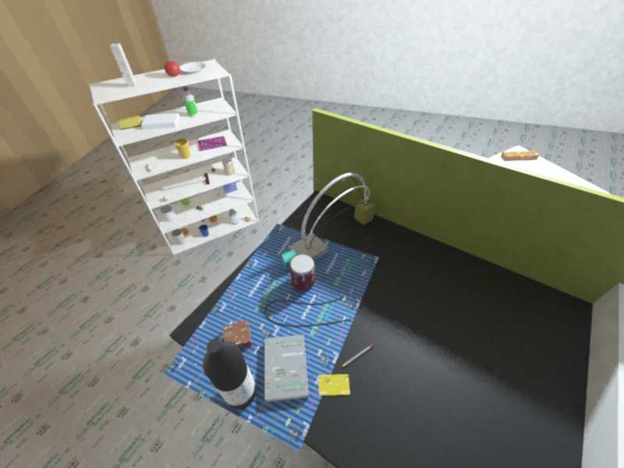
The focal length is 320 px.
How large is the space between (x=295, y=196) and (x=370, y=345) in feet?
6.742

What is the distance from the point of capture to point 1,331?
6.613 feet

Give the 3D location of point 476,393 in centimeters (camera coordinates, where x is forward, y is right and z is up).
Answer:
(87.4, 45.7, -44.2)

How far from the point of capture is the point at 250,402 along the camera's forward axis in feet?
2.805

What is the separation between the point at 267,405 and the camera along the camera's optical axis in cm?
85.8

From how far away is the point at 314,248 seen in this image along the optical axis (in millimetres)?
1197

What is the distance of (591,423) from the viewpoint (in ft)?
2.615

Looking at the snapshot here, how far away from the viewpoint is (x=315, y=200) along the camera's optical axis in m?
1.091

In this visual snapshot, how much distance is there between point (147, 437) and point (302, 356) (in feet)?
4.138

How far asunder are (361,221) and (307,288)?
0.397m

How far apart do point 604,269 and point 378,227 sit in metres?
0.721

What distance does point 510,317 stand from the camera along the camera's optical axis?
3.376 feet

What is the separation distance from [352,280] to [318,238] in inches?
8.53

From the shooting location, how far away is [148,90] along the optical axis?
1.656 m

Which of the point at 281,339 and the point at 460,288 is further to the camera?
the point at 460,288

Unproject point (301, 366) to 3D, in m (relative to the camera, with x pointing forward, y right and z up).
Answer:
(0.905, -0.030, -0.380)

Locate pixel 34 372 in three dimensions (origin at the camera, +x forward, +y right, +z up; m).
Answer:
(1.840, -1.618, -0.808)

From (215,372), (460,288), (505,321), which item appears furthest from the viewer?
(460,288)

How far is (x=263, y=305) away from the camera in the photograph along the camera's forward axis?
42.06 inches

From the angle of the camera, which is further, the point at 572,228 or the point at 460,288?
the point at 460,288

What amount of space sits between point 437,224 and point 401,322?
0.422 meters

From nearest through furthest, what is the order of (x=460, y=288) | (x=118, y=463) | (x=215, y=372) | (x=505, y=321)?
(x=215, y=372) < (x=505, y=321) < (x=460, y=288) < (x=118, y=463)

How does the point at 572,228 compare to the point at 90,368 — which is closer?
the point at 572,228
